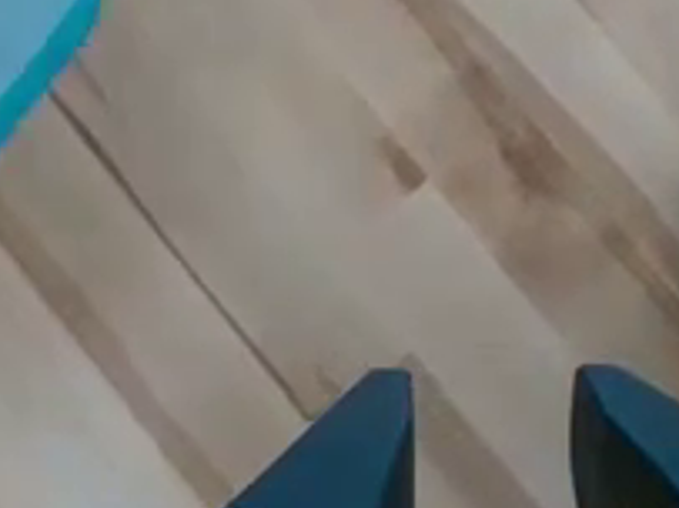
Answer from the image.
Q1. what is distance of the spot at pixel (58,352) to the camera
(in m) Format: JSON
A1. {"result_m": 0.377}

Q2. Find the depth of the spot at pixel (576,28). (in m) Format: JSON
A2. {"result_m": 0.404}

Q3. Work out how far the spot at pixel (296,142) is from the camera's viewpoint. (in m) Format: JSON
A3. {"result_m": 0.391}

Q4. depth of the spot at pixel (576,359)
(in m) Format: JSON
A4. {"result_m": 0.387}

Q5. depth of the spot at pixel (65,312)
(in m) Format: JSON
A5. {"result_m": 0.379}

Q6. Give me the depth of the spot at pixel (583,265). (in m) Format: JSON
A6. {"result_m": 0.391}

